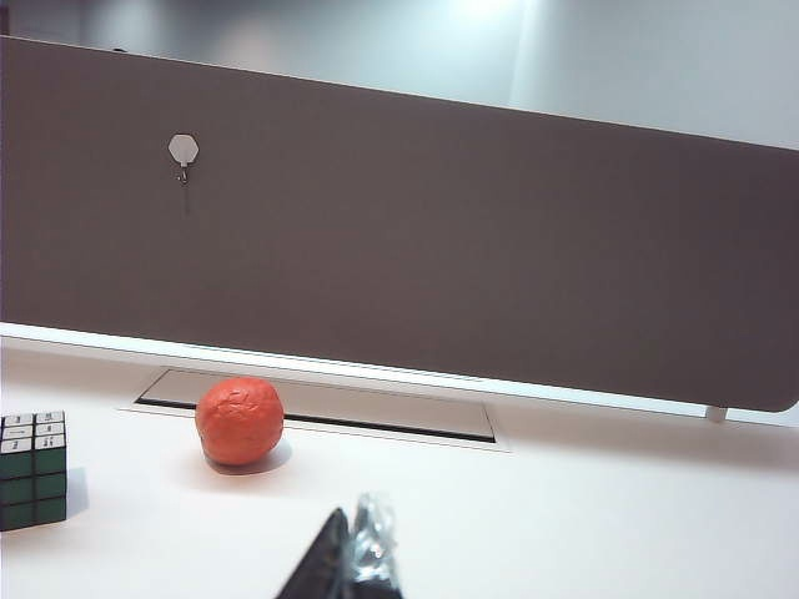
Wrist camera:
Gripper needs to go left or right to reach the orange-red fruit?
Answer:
With respect to the fingers, the orange-red fruit is located on the left.
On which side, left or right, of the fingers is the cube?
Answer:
To center on the cube, the arm must translate left.
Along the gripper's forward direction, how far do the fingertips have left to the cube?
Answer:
The along-axis distance from the fingertips to the cube works out to 210 mm.
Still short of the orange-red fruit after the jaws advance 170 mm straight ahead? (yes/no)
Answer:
Yes.
